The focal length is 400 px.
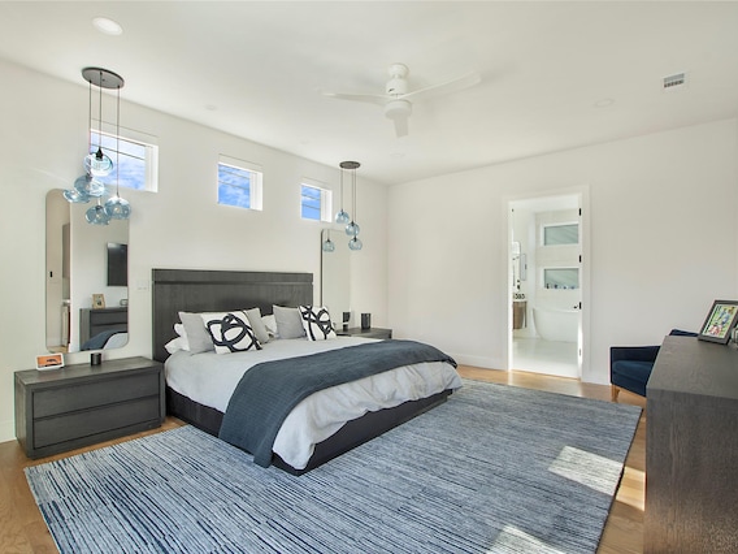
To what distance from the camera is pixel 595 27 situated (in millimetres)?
2694

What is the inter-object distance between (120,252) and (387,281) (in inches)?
170

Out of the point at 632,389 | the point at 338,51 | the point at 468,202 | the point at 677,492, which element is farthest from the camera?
the point at 468,202

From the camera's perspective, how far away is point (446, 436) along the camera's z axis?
3244 millimetres

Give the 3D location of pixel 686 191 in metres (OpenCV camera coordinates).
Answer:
(3.57, -0.96, 4.45)

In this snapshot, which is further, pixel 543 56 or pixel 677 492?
pixel 543 56

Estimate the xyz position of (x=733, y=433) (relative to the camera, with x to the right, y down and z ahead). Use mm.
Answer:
(1200, 516, 1304)

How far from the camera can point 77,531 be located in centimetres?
202

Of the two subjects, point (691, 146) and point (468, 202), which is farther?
point (468, 202)

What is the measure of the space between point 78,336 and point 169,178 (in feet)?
5.78

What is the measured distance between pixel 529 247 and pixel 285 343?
6668mm

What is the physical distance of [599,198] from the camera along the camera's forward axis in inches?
198

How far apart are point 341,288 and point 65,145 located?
3719 mm

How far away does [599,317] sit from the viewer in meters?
4.99

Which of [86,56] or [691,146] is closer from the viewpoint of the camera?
[86,56]

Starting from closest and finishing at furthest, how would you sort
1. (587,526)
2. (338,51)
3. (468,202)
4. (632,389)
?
1. (587,526)
2. (338,51)
3. (632,389)
4. (468,202)

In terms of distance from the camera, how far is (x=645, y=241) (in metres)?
4.70

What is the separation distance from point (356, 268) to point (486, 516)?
4.65 m

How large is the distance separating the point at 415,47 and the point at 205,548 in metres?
3.34

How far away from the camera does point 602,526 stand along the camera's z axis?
2.05 metres

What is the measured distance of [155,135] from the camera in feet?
13.3

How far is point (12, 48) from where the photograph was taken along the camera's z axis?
298cm

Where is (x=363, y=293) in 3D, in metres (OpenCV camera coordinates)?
(-0.10, 0.27, 6.59)
